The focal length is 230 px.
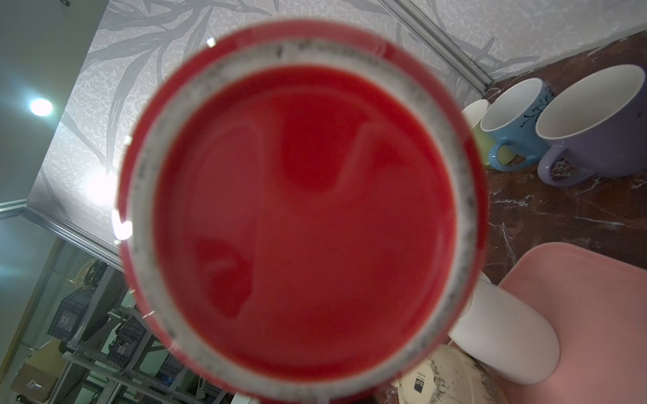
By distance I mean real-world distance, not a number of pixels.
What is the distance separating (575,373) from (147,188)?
0.361 metres

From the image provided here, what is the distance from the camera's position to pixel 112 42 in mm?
594

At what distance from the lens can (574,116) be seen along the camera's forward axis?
0.949ft

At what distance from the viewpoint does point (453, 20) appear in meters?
0.555

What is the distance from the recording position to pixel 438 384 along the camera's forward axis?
22.5 centimetres

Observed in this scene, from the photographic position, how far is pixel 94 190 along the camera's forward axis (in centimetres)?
67.2

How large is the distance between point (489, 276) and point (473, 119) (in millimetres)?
280

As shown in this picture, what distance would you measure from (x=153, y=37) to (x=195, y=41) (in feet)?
0.357

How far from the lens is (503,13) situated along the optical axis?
47.5 cm

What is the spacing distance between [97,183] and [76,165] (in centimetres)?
6.7

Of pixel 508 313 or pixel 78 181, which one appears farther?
pixel 78 181

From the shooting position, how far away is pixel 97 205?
682mm

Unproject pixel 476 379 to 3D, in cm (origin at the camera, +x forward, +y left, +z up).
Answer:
(22.4, -15.9, -16.3)

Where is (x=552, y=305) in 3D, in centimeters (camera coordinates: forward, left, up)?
(25.5, -26.5, -10.7)

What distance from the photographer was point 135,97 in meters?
0.625

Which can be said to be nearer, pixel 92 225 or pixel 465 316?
pixel 465 316

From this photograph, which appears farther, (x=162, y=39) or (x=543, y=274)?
(x=162, y=39)

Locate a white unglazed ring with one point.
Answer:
(304, 212)
